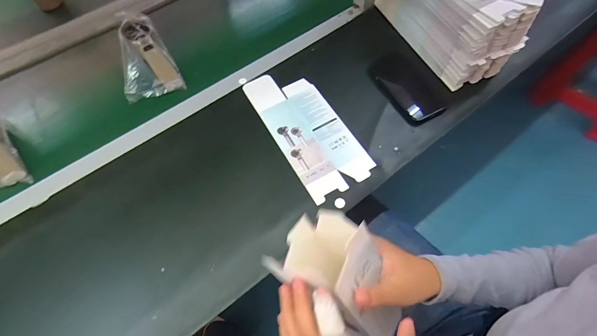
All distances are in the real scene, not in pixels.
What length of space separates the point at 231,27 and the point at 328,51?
2.707 feet

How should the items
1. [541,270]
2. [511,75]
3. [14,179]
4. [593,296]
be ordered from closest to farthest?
[593,296] → [541,270] → [14,179] → [511,75]

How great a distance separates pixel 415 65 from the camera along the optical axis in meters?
0.567

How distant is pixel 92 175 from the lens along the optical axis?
1.557 feet

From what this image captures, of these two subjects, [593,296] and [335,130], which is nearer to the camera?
[593,296]

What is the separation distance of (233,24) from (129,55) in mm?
761

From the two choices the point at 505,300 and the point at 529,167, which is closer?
the point at 505,300

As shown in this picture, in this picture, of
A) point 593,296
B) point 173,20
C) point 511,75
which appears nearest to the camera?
point 593,296

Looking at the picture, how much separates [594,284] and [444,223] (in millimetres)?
1604

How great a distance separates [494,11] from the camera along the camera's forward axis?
0.425 meters

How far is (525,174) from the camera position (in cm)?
154.4

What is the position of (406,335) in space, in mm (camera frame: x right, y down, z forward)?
(96, 148, 262)

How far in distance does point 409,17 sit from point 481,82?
17.9 cm

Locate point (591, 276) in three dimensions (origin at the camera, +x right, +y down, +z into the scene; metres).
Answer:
(0.226, 0.083, 0.228)

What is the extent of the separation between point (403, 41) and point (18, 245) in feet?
2.456

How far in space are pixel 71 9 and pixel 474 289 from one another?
4.622 ft

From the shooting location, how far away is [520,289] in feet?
1.103

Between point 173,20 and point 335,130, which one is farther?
point 173,20

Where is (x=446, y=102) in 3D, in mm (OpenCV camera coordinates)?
(273, -121, 545)

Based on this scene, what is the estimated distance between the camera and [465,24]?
1.471 feet

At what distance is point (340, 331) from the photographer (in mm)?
235

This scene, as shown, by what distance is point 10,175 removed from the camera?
1.532 feet

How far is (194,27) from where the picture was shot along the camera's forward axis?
1.241 metres
